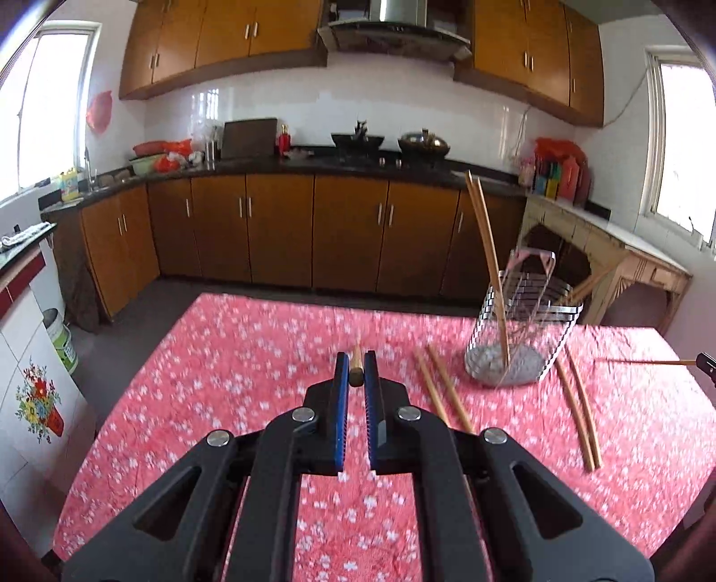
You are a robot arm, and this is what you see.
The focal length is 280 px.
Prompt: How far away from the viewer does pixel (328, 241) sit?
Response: 145 centimeters

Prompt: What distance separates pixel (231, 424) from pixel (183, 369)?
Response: 11 centimeters

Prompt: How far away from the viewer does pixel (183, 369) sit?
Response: 29 centimeters

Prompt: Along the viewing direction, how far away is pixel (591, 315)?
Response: 72 centimeters

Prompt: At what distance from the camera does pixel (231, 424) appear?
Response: 24 centimeters

